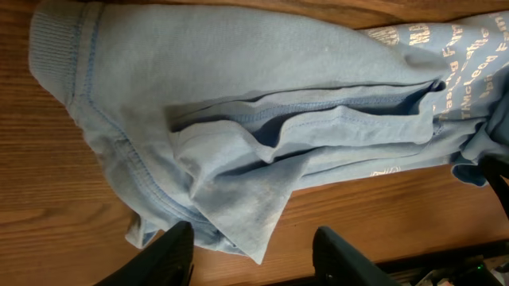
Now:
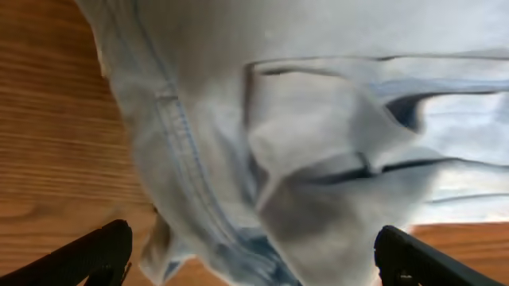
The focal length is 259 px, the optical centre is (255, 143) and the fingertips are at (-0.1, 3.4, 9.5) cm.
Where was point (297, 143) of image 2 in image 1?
[209, 156]
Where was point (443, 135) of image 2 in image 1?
[311, 134]
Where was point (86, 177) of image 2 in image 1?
[77, 187]
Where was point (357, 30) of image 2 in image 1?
[236, 82]
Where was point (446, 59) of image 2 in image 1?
[298, 92]
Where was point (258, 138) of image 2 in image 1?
[181, 159]
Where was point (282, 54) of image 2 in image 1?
[188, 109]
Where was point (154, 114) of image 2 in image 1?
[116, 150]
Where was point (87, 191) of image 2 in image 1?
[80, 195]
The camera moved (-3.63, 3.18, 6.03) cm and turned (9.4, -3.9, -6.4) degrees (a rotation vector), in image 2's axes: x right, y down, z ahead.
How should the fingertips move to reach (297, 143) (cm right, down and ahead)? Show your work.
Same point in image 1: (209, 156)
Lens distortion: small
With the camera's turn undone = (209, 156) rotated by (-9.4, 3.9, 6.4) degrees = (223, 195)
Disparity in x = 223 - 297 = -74 px
Pixels from centre = 223 - 255 = -32 px
Depth = (focal length * move right - pixels from centre * move ahead) / disparity = (259 * (-3.63) - (-32) * 6.03) / (-74) = (-940.17 - (-192.96)) / (-74) = -747.21 / (-74) = 10.1 cm
Right of the camera = (x - centre x) * depth / focal length = (297 - 255) * 10.1 / 259 = 1.6 cm
Down from the camera = (y - centre y) * depth / focal length = (143 - 143) * 10.1 / 259 = 0.0 cm
Offset = (right, down, depth) - fingertips = (1.6, 0.0, 10.1) - (-0.1, 3.4, 9.5) = (1.7, -3.4, 0.6) cm
Between the fingers? no
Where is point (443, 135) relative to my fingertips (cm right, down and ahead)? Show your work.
Same point in image 1: (311, 134)
Lens distortion: small
With the camera's turn undone = (311, 134) rotated by (-9.4, 3.9, 6.4) degrees = (329, 184)
Disparity in x = 329 - 443 = -114 px
Pixels from centre = 329 - 255 = 74 px
Depth = (focal length * move right - pixels from centre * move ahead) / disparity = (259 * (-3.63) - 74 * 6.03) / (-114) = (-940.17 - 446.22) / (-114) = -1386.39 / (-114) = 12.2 cm
Right of the camera = (x - centre x) * depth / focal length = (443 - 255) * 12.2 / 259 = 8.9 cm
Down from the camera = (y - centre y) * depth / focal length = (135 - 143) * 12.2 / 259 = -0.4 cm
Offset = (right, down, depth) - fingertips = (8.9, -0.4, 12.2) - (-0.1, 3.4, 9.5) = (9.0, -3.8, 2.7) cm
Between the fingers? no
